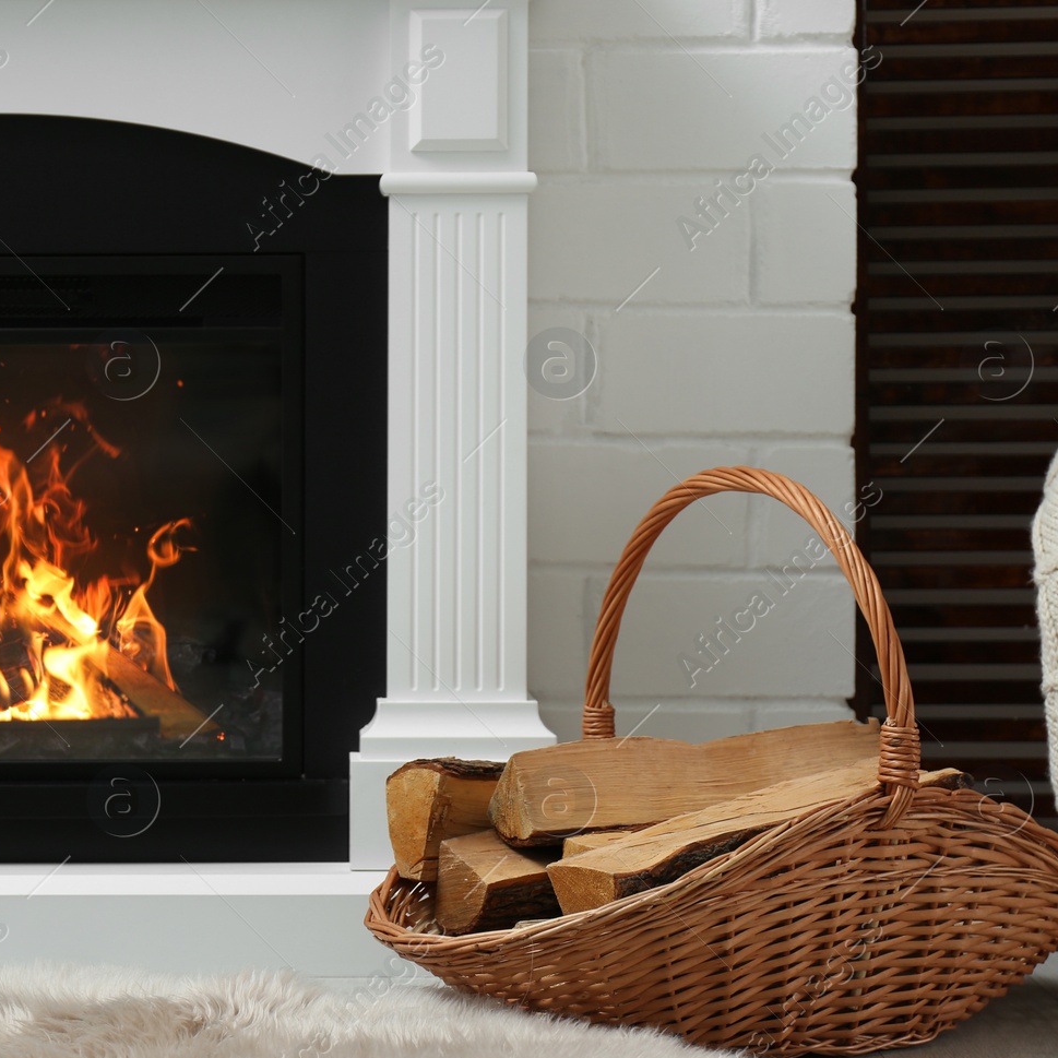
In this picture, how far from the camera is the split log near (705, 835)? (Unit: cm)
133.6
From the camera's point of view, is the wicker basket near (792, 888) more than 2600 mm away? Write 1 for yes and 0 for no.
0
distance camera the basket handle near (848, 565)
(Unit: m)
1.341
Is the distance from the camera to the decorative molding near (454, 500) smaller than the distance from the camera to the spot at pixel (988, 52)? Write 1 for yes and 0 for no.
1
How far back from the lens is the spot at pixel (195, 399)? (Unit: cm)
176.4
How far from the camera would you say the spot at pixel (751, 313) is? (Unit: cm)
189.9
